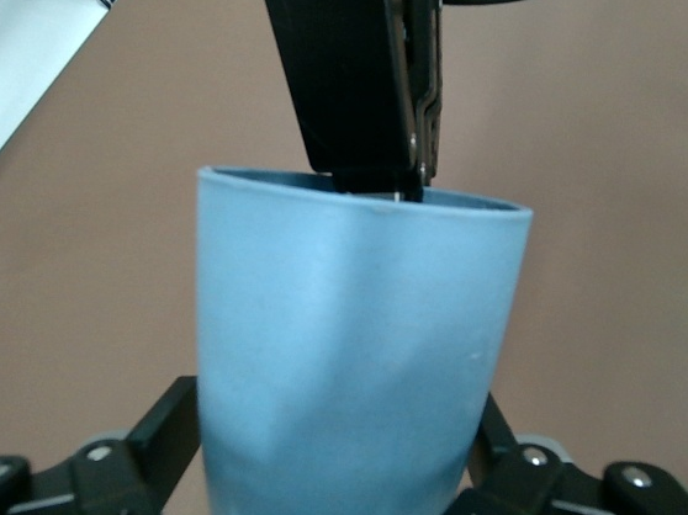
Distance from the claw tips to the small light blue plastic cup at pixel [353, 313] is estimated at 85 mm.
